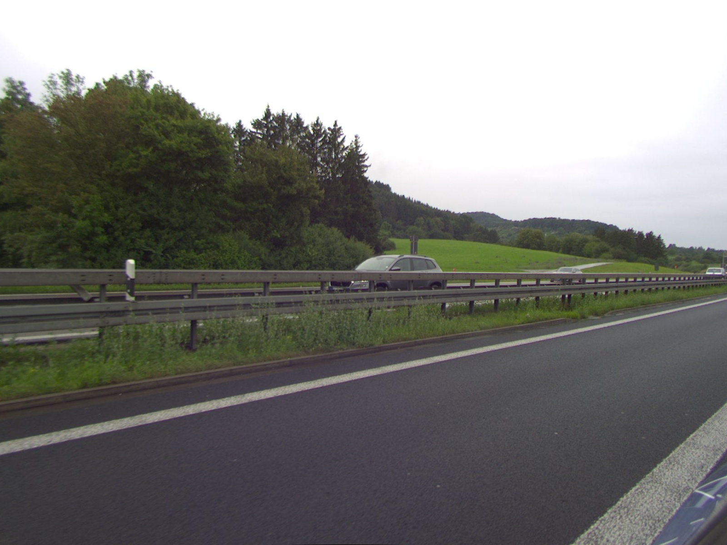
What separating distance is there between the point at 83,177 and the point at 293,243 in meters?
11.9

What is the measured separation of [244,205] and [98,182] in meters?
7.91

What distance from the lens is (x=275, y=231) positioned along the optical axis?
26800mm

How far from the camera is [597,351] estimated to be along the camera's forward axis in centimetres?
826

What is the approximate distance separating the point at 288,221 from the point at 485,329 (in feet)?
64.2

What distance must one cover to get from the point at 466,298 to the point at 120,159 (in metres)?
18.1

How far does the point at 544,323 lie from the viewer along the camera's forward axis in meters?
12.7

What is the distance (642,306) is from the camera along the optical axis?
18.5m

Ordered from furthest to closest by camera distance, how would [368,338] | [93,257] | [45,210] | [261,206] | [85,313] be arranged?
1. [261,206]
2. [93,257]
3. [45,210]
4. [368,338]
5. [85,313]

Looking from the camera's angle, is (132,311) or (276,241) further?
(276,241)

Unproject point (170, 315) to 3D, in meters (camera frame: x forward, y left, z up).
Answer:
(6.47, 2.82, -0.61)

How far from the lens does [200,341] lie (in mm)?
7438

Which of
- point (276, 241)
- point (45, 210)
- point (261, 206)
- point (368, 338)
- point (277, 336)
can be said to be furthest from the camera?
point (276, 241)

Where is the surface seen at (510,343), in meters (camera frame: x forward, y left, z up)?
(9.10, -2.91, -1.36)

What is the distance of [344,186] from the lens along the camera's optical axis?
5774 centimetres

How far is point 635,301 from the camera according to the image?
18.3 m

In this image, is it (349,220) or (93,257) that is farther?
(349,220)

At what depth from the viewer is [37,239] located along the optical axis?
19585 mm

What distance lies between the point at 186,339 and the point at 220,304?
3.29 feet

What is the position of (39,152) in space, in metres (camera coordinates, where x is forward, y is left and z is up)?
(21.78, 16.14, 5.73)

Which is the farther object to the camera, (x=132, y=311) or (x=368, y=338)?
(x=368, y=338)

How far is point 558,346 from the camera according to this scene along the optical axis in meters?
8.74

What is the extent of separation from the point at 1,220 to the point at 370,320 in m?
29.8
